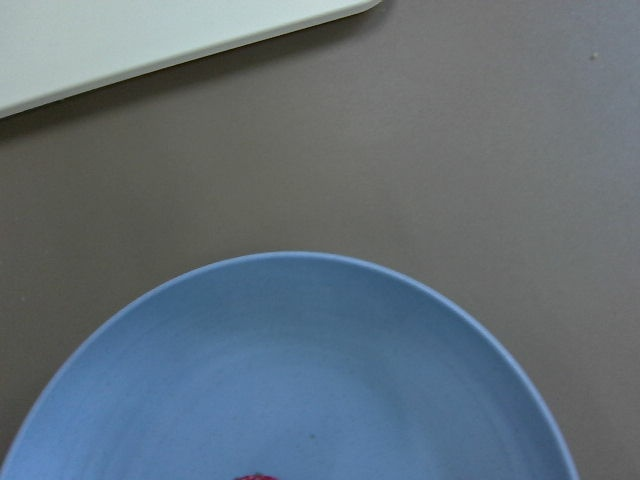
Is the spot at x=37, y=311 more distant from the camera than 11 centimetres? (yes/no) yes
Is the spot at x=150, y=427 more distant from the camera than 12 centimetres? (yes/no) yes
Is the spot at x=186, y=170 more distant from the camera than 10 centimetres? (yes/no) yes
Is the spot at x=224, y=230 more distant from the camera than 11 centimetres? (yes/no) yes
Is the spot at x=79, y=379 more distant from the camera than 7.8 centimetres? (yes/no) yes
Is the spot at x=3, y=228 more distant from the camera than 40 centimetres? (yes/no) no
